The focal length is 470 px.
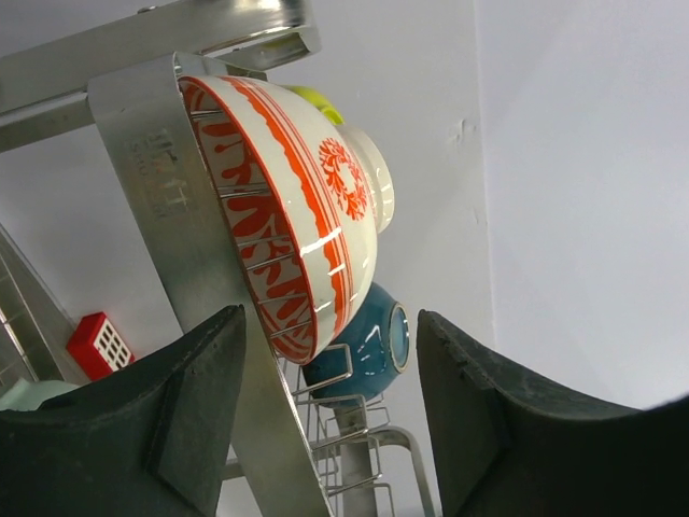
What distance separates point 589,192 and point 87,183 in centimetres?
63.9

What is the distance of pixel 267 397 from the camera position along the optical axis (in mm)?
182

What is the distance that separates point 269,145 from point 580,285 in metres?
0.696

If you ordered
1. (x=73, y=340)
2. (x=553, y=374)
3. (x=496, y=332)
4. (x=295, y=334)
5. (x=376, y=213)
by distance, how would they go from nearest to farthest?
(x=295, y=334) < (x=376, y=213) < (x=73, y=340) < (x=496, y=332) < (x=553, y=374)

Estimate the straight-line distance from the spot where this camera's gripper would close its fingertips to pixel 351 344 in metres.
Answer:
0.228

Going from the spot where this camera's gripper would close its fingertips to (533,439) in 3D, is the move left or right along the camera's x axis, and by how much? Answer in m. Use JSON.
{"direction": "right", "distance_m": 0.029}

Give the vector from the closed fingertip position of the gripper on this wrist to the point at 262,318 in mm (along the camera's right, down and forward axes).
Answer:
(-25, 3, 21)

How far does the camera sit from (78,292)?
2.064 ft

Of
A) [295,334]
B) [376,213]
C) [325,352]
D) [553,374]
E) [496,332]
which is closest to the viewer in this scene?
[295,334]

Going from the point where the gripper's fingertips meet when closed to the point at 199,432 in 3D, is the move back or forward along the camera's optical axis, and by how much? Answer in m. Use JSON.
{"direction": "back", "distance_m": 0.054}

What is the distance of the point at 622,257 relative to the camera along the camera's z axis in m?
0.688

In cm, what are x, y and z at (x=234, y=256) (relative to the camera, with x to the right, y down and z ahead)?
(-3.8, -0.1, 16.0)

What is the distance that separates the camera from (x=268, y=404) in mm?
183

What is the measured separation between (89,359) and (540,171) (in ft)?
2.108

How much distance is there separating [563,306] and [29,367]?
71.2 cm

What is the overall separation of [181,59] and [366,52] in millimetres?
385

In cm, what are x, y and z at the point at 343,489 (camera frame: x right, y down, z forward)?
(-0.1, 19.9, 39.8)

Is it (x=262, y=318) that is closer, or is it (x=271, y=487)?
(x=262, y=318)

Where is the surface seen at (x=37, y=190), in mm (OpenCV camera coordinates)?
(-369, -82, 548)

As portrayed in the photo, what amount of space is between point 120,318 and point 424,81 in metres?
0.521

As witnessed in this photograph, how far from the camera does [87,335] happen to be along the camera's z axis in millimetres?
613

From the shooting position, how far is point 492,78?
1.736ft

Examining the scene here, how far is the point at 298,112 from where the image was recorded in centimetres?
14.4

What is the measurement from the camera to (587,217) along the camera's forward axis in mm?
643

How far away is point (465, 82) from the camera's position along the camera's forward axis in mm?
527

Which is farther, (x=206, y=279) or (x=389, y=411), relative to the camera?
(x=389, y=411)

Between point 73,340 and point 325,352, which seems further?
point 73,340
